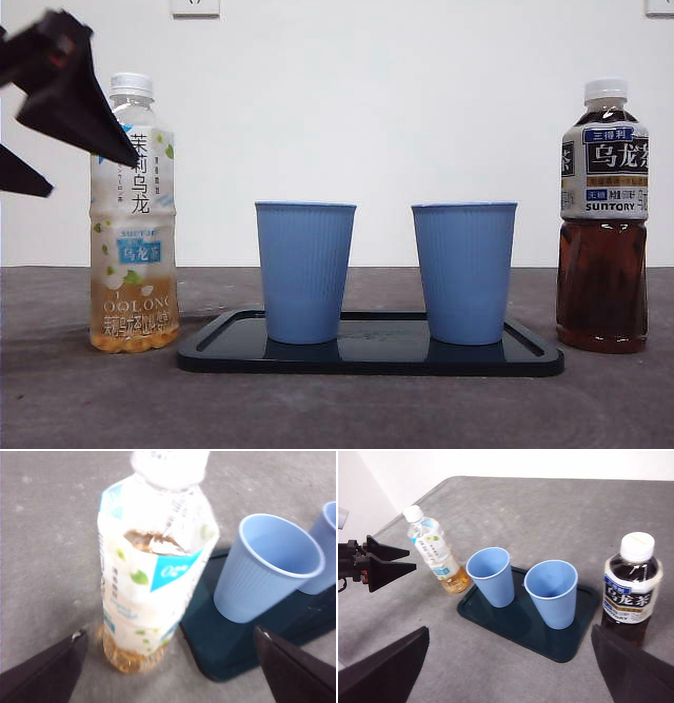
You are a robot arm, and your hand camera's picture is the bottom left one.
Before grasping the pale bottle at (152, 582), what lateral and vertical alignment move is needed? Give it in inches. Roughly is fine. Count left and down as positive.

[0, -1]

